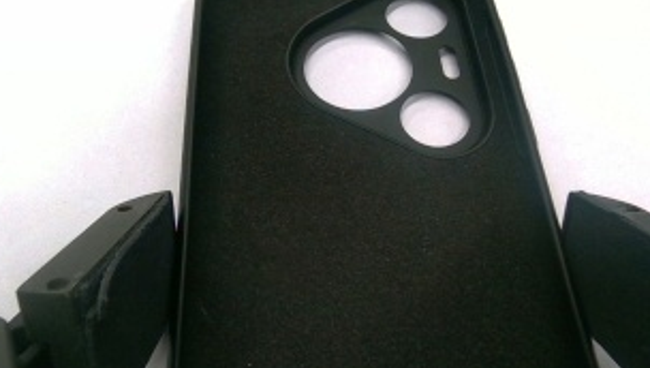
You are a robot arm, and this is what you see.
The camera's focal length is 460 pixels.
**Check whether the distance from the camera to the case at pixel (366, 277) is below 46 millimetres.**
nope

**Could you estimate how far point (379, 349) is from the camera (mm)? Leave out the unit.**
81

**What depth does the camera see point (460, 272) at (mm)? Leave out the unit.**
88

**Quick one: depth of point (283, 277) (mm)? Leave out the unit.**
88

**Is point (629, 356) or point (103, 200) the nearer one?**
point (629, 356)

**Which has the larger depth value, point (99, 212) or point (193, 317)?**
point (99, 212)

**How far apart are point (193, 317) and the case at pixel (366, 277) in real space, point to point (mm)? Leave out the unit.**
33

